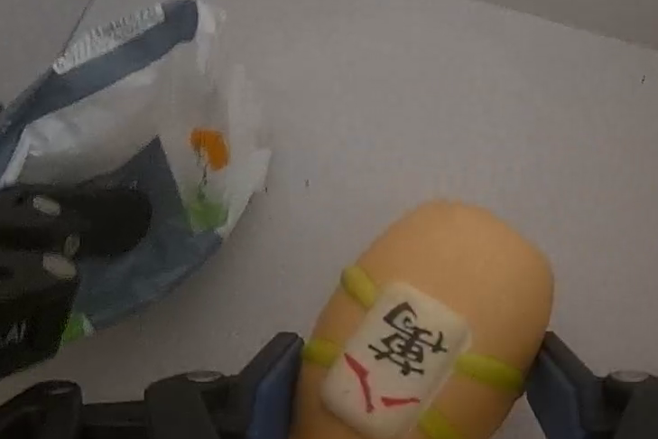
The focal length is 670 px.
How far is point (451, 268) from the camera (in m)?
0.122
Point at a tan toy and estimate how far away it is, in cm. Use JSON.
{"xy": [421, 349], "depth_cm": 11.6}
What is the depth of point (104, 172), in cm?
15.4
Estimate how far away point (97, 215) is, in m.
0.145
